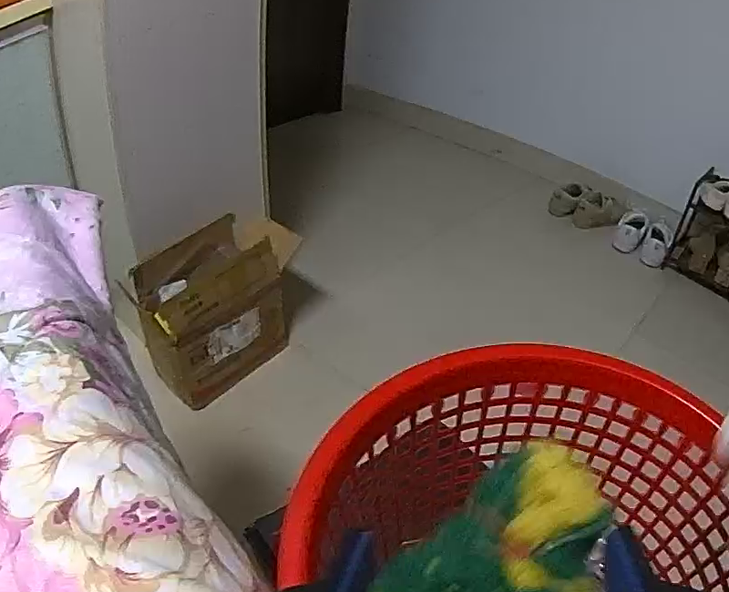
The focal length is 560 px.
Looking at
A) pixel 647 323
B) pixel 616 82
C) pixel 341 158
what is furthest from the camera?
pixel 341 158

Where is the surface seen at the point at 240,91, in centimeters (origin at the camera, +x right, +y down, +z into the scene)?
(-24.6, -39.0, 100.4)

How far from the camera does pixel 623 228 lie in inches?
60.34

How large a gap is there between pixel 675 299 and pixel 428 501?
139.1cm

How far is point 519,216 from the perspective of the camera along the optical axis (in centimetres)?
166.8

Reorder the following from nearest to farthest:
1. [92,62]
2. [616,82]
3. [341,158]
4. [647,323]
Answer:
[92,62] < [647,323] < [616,82] < [341,158]

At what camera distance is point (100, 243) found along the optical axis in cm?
37.8

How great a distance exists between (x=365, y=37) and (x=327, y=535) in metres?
2.33

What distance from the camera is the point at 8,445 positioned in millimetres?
174

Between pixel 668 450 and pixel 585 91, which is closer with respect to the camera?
pixel 668 450

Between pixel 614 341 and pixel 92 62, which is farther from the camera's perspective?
pixel 614 341

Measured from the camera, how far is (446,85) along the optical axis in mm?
2058

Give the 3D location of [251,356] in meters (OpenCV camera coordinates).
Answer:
(-0.232, 0.117, 1.134)

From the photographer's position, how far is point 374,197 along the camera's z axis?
1.73 m

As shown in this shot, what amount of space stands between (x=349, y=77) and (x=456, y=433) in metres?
2.36

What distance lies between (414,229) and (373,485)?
1.39 m

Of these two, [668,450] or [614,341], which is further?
[614,341]

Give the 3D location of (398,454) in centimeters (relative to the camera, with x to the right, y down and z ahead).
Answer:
(1.4, 6.6, 22.9)

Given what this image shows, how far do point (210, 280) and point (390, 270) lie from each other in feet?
1.82

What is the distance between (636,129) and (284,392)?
1.35 m

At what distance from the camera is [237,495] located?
923 millimetres

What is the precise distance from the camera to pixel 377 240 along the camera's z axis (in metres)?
1.53

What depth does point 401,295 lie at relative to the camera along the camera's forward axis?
4.423 ft
